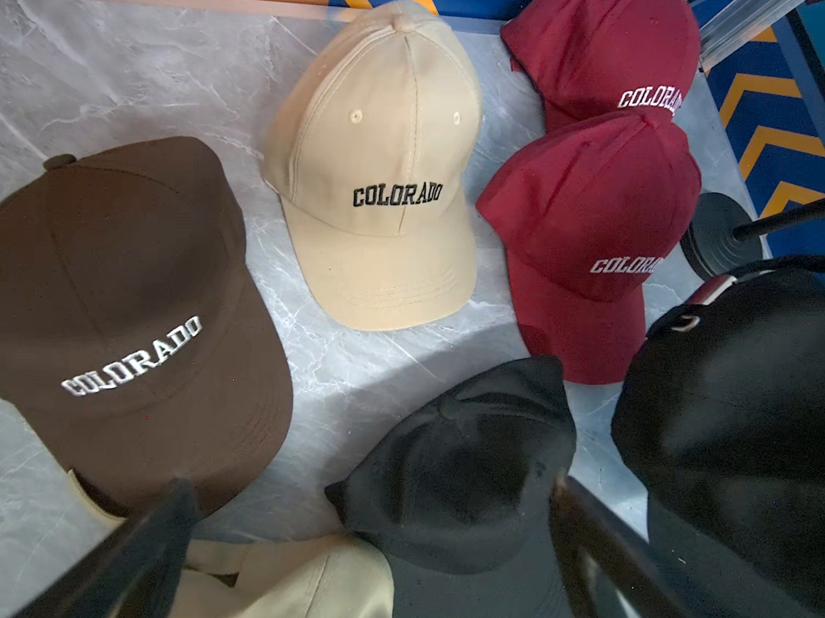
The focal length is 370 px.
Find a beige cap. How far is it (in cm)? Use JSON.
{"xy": [373, 132], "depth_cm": 26.1}
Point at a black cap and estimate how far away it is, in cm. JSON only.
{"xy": [446, 497], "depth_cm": 23.6}
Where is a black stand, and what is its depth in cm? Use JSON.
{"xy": [721, 244], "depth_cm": 43.1}
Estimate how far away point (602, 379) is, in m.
0.35
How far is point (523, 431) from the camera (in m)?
0.27
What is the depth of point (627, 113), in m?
0.32
